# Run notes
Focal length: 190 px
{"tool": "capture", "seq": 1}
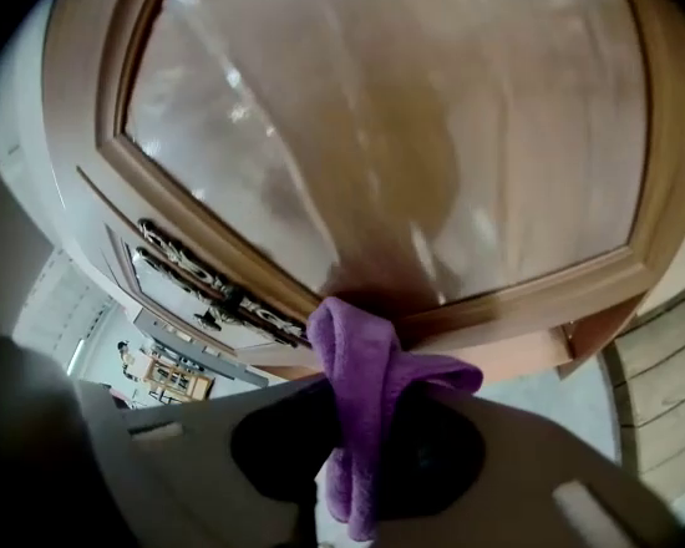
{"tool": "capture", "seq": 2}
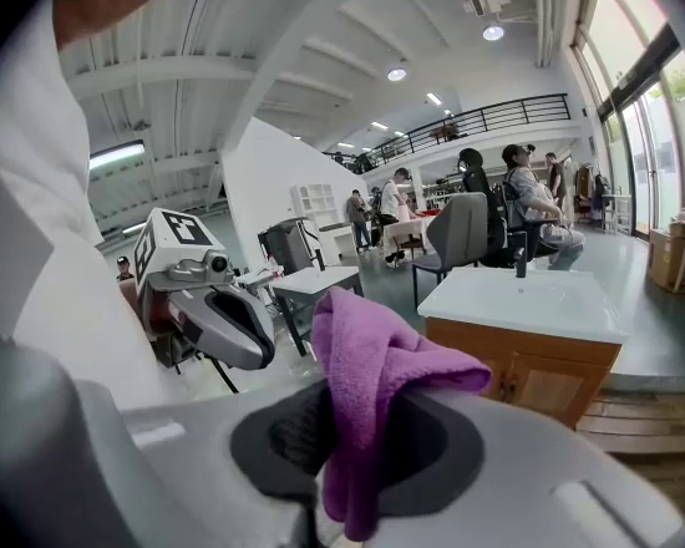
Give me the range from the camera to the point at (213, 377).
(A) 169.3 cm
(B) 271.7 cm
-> (A)
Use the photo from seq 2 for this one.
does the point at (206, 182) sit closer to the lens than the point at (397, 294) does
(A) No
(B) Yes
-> (A)
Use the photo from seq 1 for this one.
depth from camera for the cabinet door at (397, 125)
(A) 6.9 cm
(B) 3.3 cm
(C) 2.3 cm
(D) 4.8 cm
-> (D)
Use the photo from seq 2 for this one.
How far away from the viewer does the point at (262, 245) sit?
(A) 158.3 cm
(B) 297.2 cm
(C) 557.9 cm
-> (B)
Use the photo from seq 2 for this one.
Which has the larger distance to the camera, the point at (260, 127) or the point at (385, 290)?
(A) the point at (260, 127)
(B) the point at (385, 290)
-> (A)
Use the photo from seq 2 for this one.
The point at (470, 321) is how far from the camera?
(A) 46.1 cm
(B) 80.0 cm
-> (A)
